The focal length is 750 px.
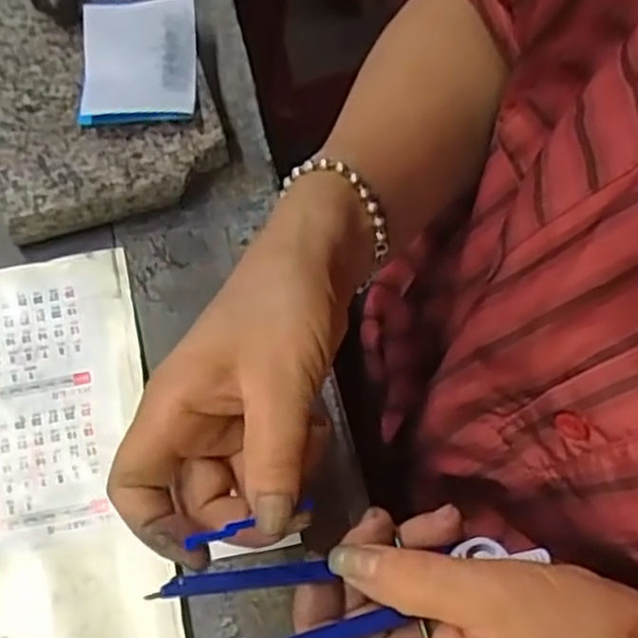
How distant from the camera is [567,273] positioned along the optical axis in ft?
0.910

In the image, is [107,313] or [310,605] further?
[107,313]

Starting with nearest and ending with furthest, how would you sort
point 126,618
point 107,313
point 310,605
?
point 310,605, point 126,618, point 107,313

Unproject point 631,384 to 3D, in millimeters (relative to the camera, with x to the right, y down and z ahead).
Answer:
(106, 25, 276)

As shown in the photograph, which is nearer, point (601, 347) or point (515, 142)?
point (601, 347)

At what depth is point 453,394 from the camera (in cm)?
33.7

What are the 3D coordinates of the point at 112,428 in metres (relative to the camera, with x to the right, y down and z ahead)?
(-0.108, 0.057, 0.372)

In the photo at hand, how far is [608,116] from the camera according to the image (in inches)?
10.97

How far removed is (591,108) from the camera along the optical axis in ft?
0.938

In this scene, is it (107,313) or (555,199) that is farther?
(107,313)

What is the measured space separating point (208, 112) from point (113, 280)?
0.110 metres

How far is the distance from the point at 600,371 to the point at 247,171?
9.59 inches

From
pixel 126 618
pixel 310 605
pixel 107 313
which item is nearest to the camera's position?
pixel 310 605

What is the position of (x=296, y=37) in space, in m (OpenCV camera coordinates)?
(-0.051, -0.490, 1.413)

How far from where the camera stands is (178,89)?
1.441ft

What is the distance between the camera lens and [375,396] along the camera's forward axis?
488 millimetres

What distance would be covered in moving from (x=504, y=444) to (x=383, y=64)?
19.1cm

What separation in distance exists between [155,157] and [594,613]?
312 millimetres

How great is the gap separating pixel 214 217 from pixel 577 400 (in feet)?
0.751

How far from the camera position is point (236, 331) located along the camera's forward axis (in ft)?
0.872

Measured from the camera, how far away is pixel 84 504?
1.166ft

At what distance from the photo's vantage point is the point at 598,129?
0.926 ft

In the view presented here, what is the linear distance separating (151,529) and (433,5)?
11.69 inches
